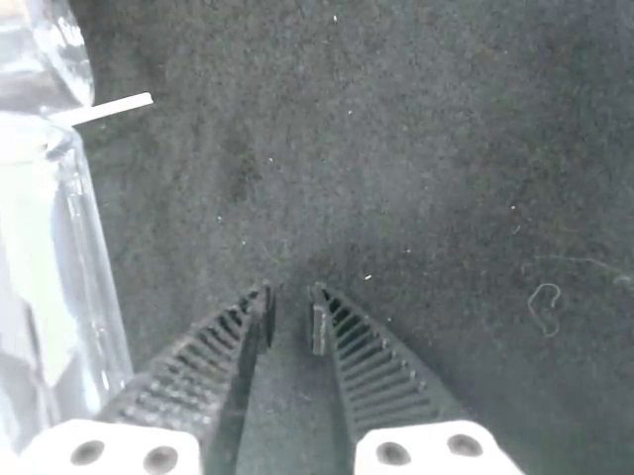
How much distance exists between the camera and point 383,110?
0.152 metres

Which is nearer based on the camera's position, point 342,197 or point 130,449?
point 130,449

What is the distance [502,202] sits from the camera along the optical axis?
15.0cm

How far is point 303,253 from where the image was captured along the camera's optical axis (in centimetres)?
15.4

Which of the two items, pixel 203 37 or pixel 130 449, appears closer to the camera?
pixel 130 449

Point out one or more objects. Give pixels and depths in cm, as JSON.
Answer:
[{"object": "bottle", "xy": [50, 257], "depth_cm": 15.2}]

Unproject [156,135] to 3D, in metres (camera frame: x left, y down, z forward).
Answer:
(0.059, -0.036, 0.156)

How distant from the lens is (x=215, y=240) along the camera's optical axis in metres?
0.156

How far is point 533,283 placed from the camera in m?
0.149

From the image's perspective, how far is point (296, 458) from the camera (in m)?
0.156

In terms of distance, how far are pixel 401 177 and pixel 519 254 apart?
47mm

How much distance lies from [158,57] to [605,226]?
162 millimetres

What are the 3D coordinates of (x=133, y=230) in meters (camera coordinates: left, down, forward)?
(0.068, -0.003, 0.157)

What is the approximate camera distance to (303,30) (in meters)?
0.153

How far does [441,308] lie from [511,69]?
0.083 m

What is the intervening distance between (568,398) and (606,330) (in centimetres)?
2.6

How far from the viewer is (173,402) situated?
8.1 cm

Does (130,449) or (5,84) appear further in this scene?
(5,84)
